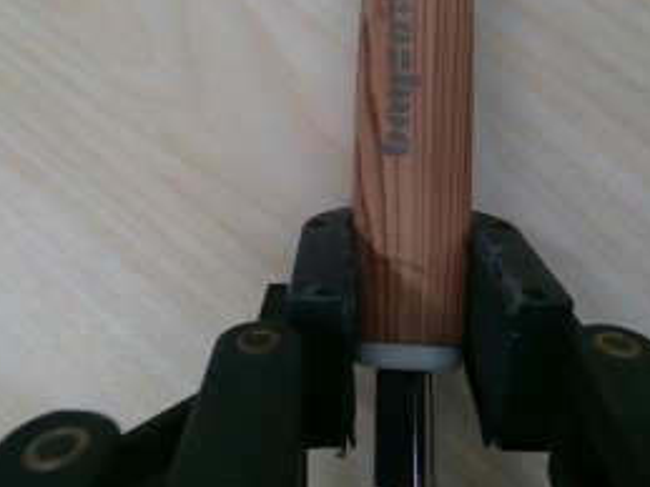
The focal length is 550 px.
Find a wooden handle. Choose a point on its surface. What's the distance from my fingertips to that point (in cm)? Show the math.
Where the fingertips would meet: at (394, 245), depth ≈ 11.2 cm
Wooden handle: at (415, 41), depth ≈ 8.5 cm
Ahead = object depth - fingertip depth = 8.5 - 11.2 = -2.7 cm
Right of the fingertips ≈ 0.1 cm
Down from the fingertips ≈ -3.3 cm
Straight-line distance = √(ahead² + right² + down²) = √((-2.7)² + 0.1² + (-3.3)²) = 4.3 cm
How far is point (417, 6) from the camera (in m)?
0.086
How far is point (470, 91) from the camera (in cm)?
8.9
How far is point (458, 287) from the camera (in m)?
0.085
